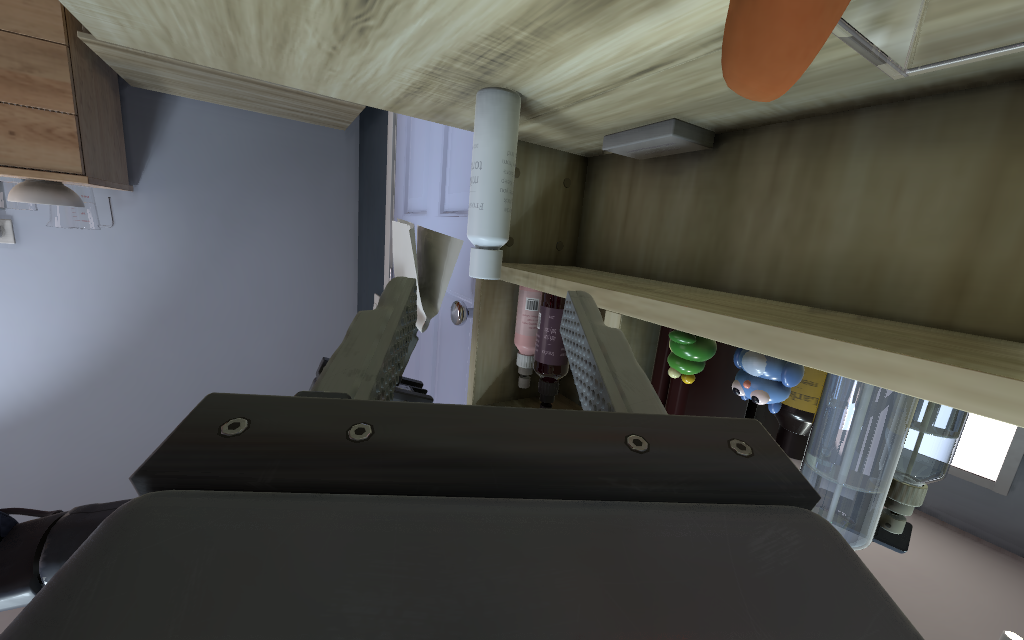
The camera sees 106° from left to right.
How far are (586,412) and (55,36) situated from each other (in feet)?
5.758

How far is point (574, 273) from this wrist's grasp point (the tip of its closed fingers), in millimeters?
248

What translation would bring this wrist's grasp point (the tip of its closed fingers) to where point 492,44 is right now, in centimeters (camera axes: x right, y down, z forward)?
(-0.3, -15.2, 6.0)

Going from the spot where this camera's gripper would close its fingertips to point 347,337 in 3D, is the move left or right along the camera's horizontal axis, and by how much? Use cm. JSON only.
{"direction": "left", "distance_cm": 4.0}

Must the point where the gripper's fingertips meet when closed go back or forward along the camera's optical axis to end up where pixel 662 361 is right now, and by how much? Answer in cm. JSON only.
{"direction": "forward", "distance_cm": 12.0}

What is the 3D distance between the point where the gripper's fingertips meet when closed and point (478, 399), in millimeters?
340

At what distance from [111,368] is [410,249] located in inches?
78.09

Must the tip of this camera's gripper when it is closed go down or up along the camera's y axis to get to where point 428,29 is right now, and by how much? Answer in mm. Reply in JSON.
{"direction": "up", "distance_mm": 153}

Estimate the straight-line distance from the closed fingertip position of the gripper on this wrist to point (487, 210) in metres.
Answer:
0.160

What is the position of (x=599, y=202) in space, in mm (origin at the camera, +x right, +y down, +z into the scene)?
(107, -143, 474)

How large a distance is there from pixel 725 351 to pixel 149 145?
6.878 feet

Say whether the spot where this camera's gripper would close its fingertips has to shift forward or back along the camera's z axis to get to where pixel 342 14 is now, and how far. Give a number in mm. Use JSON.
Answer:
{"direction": "forward", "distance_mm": 43}

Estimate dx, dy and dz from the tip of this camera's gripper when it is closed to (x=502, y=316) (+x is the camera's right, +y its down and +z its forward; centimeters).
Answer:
(-0.3, 0.2, 31.2)

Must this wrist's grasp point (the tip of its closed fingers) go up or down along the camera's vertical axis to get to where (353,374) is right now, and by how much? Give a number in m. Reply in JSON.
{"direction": "down", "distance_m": 0.020}

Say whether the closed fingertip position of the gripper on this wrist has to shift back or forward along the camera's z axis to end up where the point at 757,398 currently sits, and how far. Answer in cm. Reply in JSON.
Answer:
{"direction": "forward", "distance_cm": 5.1}

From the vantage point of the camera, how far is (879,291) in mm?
258

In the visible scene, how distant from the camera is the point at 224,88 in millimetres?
1312

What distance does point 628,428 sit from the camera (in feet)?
0.250

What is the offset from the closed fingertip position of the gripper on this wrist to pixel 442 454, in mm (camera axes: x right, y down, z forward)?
(-3, 29, -98)

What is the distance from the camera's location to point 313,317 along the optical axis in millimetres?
1938
